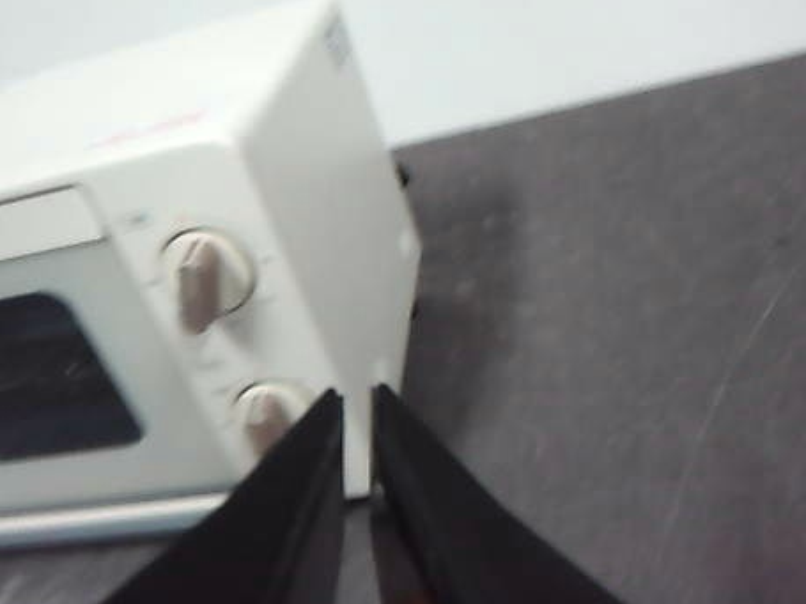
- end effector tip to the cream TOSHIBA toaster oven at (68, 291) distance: 22.9cm
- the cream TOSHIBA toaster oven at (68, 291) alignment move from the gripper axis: 11.5cm left, then 7.1cm down
